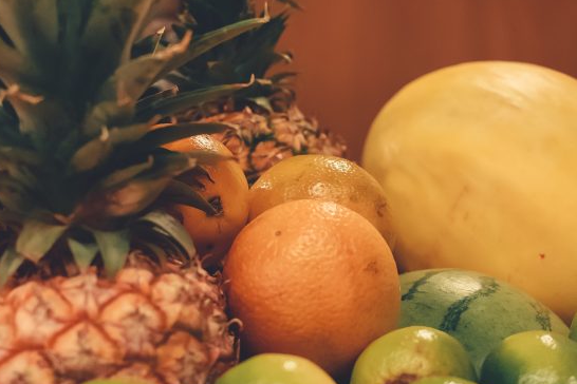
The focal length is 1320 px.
Query: For the pineapple at 250,52 and the green striped melon, whose distance to the camera is larger?
A: the green striped melon
B: the pineapple
Result: B
Query: the camera and the orange at 313,283 less than 20 centimetres apart?
A: No
B: Yes
Result: A
Query: Tell me: the spot at pixel 115,312 or the spot at pixel 423,301, which is nearer the camera?
A: the spot at pixel 115,312
B: the spot at pixel 423,301
Result: A
Query: depth from camera for the small yellow fruit at 324,188
A: 62.8 centimetres
B: 99.7 centimetres
Result: A
Query: Give me the depth of the spot at pixel 514,186.
A: 67.6 centimetres
B: 34.0 centimetres
Result: A
Query: the depth at the spot at pixel 103,291?
A: 50.8 centimetres
B: 199.4 centimetres
C: 25.6 centimetres
D: 100.6 centimetres
Result: A
Query: Can you estimate how far the orange at 313,283 is from the small yellow fruit at 324,188?
A: 8.9 centimetres
B: 4.8 centimetres
Result: A
